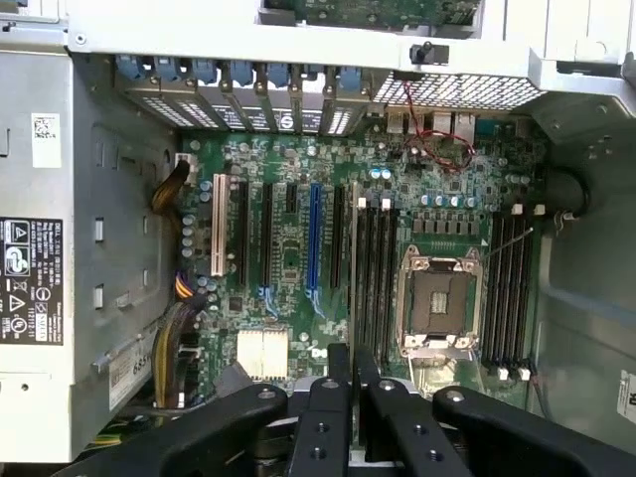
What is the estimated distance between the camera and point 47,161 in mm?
190

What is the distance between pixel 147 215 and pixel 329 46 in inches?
7.18

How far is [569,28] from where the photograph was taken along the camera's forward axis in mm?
362

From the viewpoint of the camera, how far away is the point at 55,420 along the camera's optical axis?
0.202 meters

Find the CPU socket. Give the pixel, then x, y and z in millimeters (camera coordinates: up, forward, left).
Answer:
[434,303], at (-55, 355, -107)

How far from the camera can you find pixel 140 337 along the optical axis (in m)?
0.284

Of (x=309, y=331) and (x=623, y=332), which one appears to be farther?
(x=309, y=331)

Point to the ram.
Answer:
(353,268)

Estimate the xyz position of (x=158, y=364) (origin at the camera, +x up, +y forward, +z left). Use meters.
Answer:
(-0.083, 0.267, 0.109)

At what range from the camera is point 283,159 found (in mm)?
341

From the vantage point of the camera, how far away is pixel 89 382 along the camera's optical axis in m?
0.219

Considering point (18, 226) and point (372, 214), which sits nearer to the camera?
point (18, 226)

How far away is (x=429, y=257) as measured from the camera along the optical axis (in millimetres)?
350

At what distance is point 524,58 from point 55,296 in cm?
26.3

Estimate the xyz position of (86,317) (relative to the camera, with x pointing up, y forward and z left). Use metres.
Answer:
(-0.041, 0.212, 0.126)

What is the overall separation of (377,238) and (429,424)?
0.266 m

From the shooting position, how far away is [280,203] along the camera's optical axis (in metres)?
0.343

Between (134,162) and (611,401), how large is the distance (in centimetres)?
37.8

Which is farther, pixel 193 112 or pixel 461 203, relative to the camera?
pixel 461 203
